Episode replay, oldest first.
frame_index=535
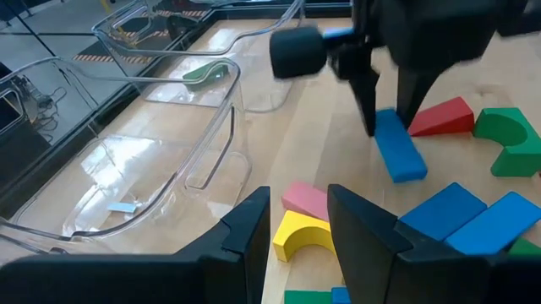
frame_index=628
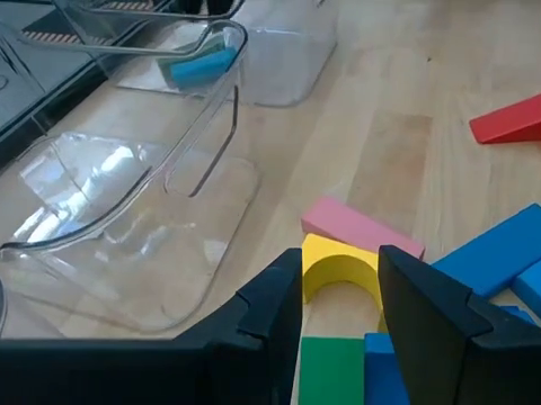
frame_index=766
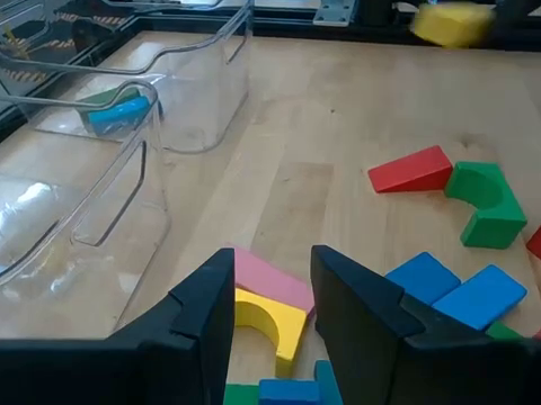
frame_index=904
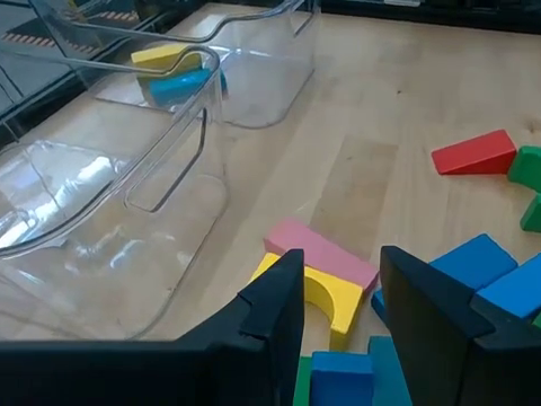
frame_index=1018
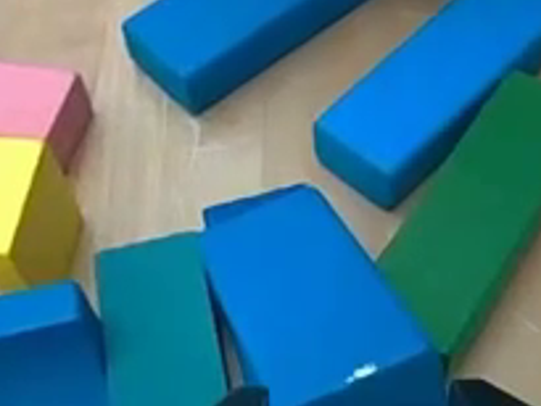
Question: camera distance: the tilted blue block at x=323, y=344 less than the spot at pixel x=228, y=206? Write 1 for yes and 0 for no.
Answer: 1

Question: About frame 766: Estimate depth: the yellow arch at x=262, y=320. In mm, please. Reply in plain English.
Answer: I'd estimate 208mm.

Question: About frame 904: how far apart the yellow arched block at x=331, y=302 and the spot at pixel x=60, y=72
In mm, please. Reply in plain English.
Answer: I'd say 381mm.

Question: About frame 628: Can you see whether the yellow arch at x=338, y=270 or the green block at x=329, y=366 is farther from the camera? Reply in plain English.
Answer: That would be the yellow arch.

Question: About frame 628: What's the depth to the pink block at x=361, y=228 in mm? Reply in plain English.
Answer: About 214mm from the camera.

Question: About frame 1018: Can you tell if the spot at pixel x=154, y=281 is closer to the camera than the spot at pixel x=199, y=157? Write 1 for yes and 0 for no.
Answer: 1

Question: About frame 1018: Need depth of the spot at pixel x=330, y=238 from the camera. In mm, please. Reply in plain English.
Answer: Close to 168mm.

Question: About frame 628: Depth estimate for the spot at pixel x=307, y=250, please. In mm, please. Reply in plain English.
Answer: Around 196mm.

